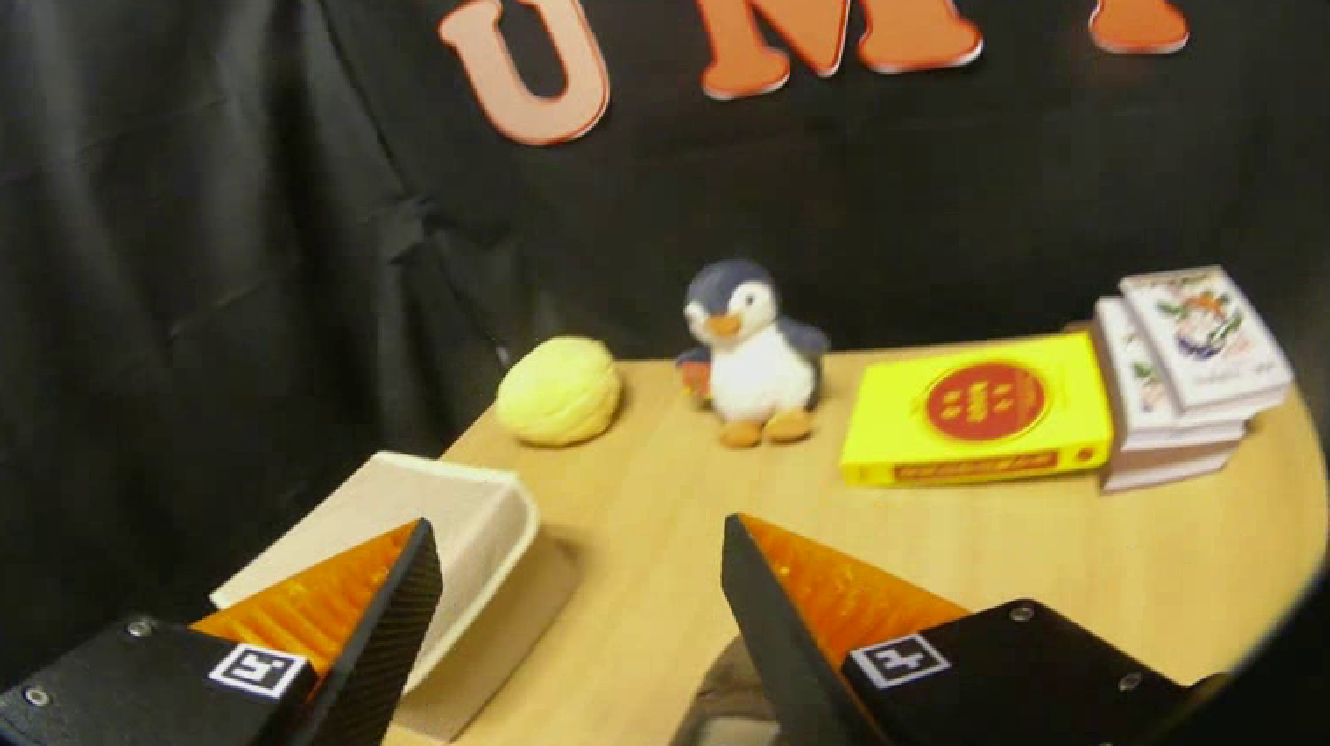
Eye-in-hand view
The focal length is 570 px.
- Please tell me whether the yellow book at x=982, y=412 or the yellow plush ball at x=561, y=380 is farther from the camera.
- the yellow plush ball
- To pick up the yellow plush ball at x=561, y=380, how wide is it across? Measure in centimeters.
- 15.4 centimeters
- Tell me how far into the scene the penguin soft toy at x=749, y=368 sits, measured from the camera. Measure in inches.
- 22.4 inches
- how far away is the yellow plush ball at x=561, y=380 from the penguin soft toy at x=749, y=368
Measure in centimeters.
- 23.3 centimeters
